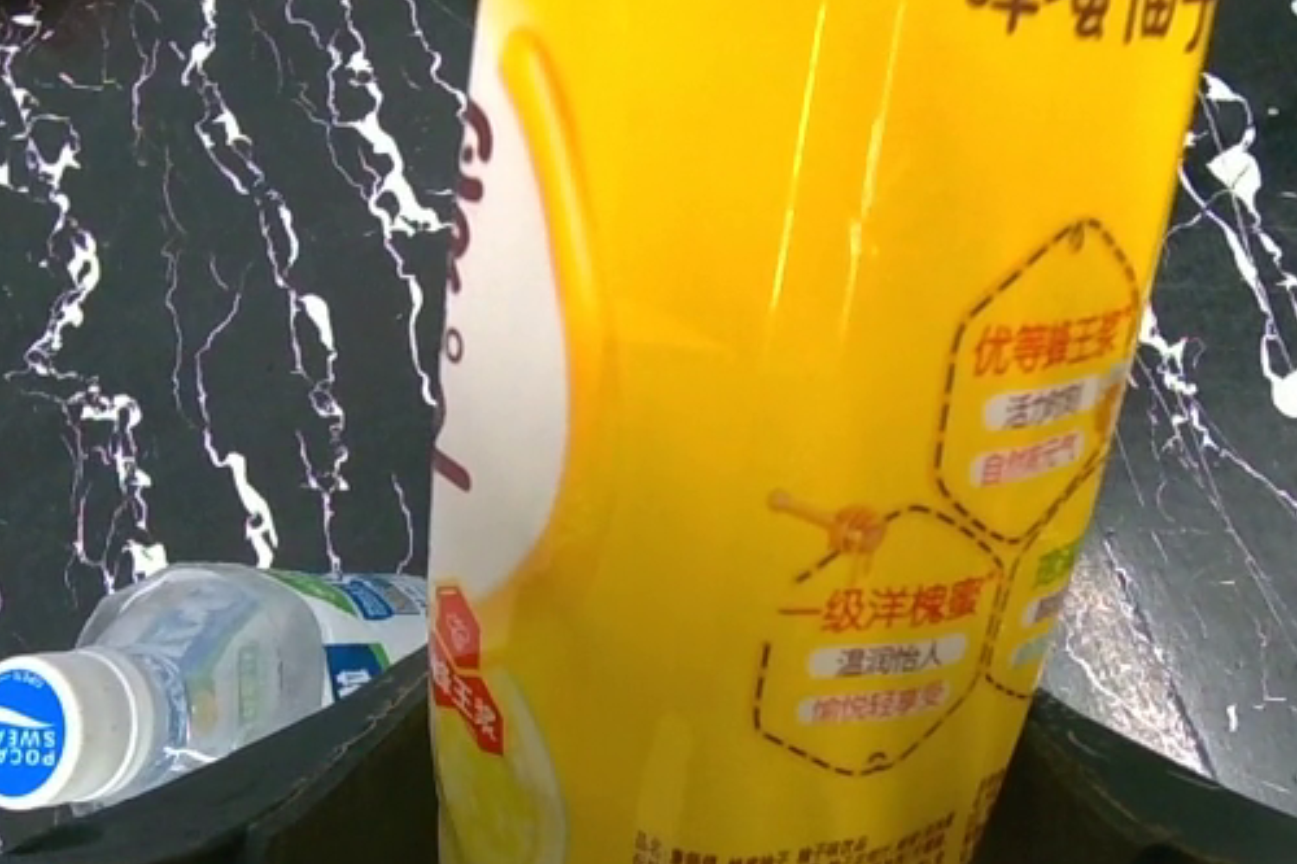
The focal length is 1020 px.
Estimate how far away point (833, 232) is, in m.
0.065
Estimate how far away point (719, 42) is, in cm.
6.3
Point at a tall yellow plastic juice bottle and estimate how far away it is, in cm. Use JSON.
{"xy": [792, 457], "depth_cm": 7.0}
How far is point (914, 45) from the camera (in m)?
0.062
